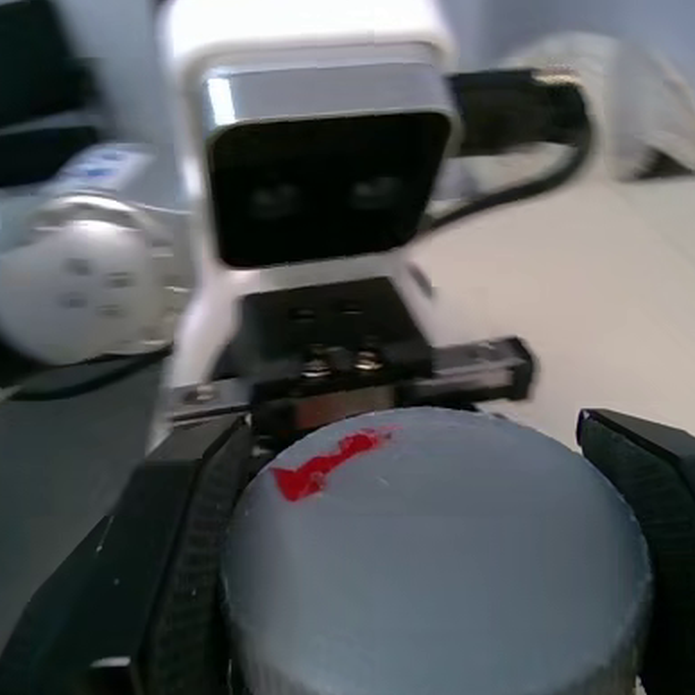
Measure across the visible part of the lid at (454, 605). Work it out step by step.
True span ≈ 4.4 cm
Endpoints: (224, 605), (651, 605)
Apparent span = 651 - 224 = 427 px
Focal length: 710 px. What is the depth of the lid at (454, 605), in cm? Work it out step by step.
Depth = focal length × true span / apparent span = 710 × 4.4 / 427 = 7.3 cm
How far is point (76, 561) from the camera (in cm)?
6.7
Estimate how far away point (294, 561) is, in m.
0.08
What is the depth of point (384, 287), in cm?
15.5
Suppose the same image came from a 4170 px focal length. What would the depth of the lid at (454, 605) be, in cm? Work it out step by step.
Depth = focal length × true span / apparent span = 4170 × 4.4 / 427 = 43.0 cm
